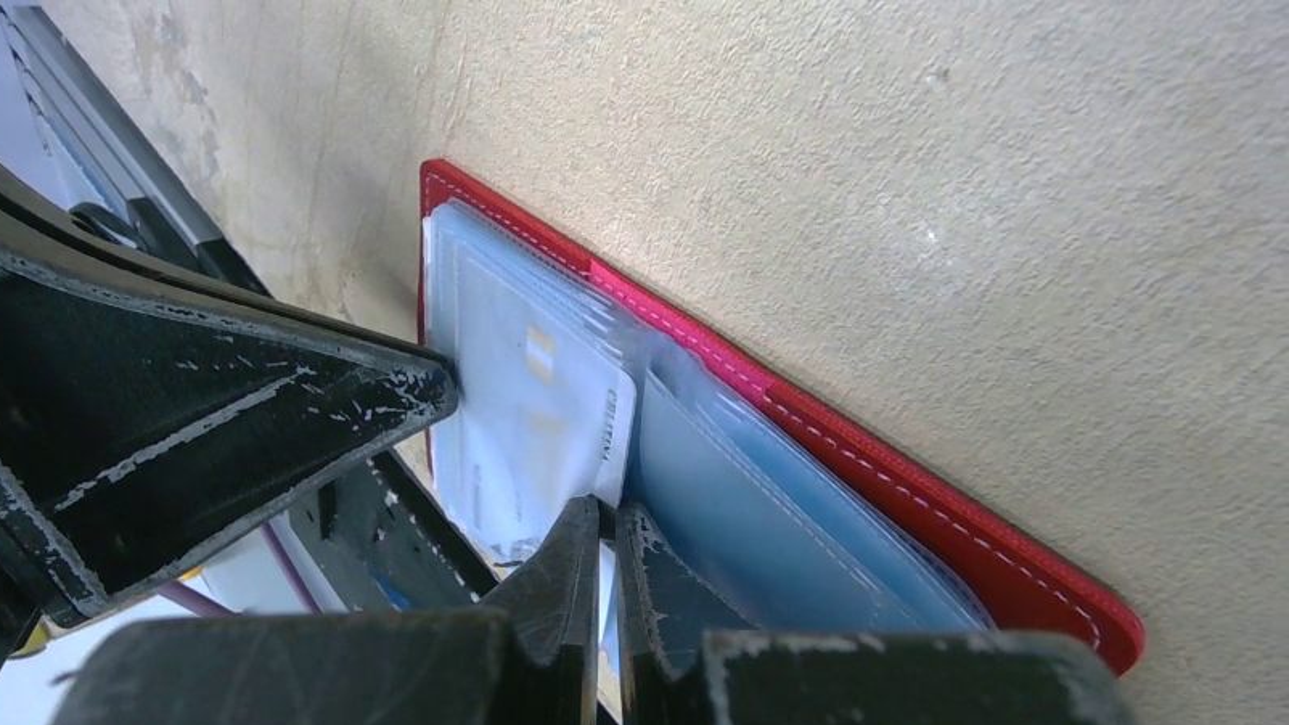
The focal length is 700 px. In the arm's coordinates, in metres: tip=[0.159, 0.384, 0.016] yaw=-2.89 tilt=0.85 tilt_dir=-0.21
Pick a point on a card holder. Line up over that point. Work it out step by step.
Card holder: pixel (1040, 595)
Spot straight below the gripper: (638, 503)
Offset right in the image: about 0.077 m
Offset up in the image: about 0.025 m (measured in the arm's xy plane; from this camera angle, the point appears below the landing spot)
Image right, in the arm's axes = (cos(yaw), sin(yaw)) = (cos(-2.89), sin(-2.89)) = (-0.969, -0.249)
Image up, in the arm's axes = (-sin(yaw), cos(yaw)) = (0.249, -0.969)
Move = offset right * image right + offset up * image up = 0.077 * (-0.969, -0.249) + 0.025 * (0.249, -0.969) = (-0.068, -0.043) m
New position = tip + move = (0.159, 0.384) + (-0.068, -0.043) = (0.091, 0.341) m
Length of the move = sqrt((-0.068)^2 + (-0.043)^2) = 0.080 m
Lined up already (within 0.02 m)? 0.080 >= 0.02, so no
